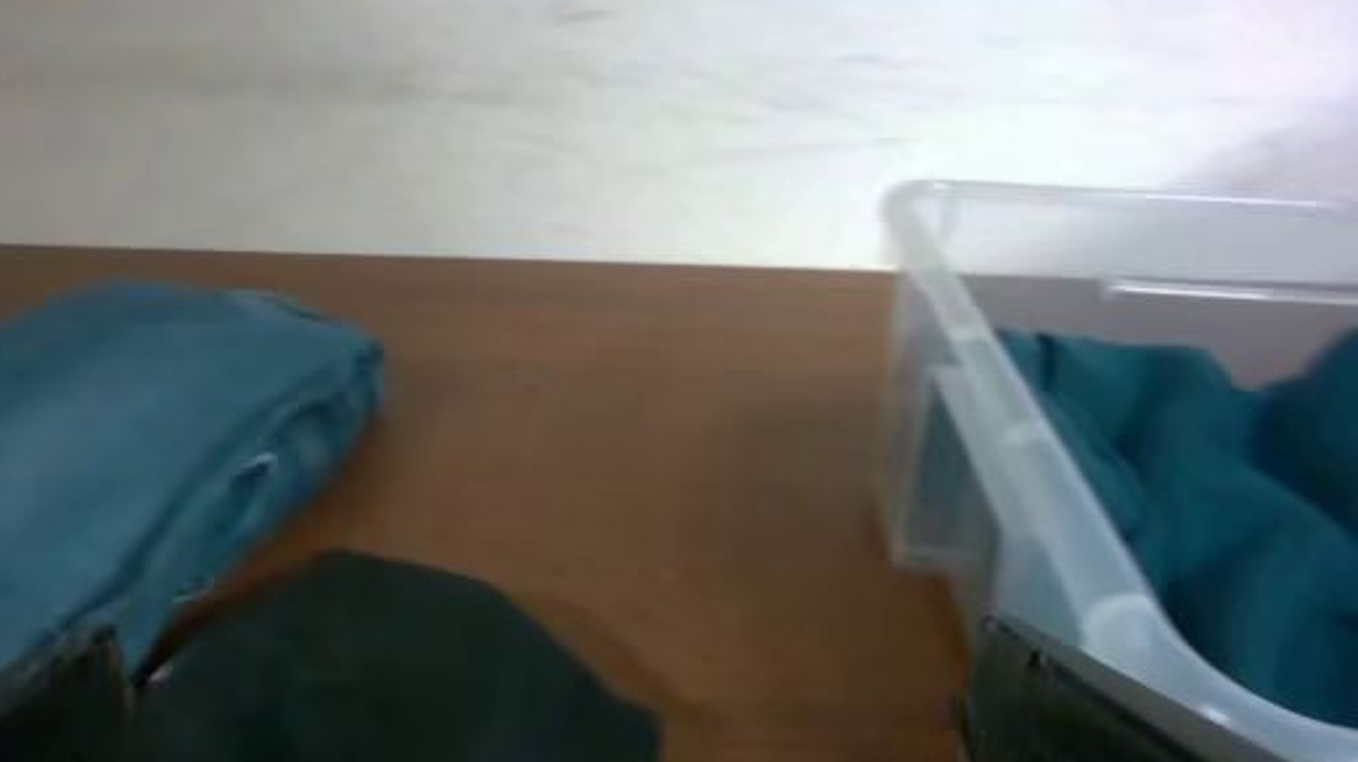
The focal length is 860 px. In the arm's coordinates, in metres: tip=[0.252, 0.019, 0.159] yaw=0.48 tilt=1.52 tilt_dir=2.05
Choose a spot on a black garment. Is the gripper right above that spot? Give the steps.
Black garment: at (382, 689)
Going straight down, the gripper lands: below the image
Error right in the image ≈ -0.048 m
Error up in the image ≈ 0.104 m
Image right, in the arm's axes = (cos(yaw), sin(yaw)) = (cos(0.48), sin(0.48)) = (0.887, 0.462)
Image up, in the arm's axes = (-sin(yaw), cos(yaw)) = (-0.462, 0.887)
Move = error right * image right + error up * image up = -0.048 * (0.887, 0.462) + 0.104 * (-0.462, 0.887) = (-0.091, 0.070) m
Target = tip + move = (0.252, 0.019) + (-0.091, 0.070) = (0.161, 0.089) m
Distance to move = sqrt((-0.091)^2 + 0.070^2) = 0.115 m
Lined up (within 0.02 m)? 0.115 >= 0.02, so no
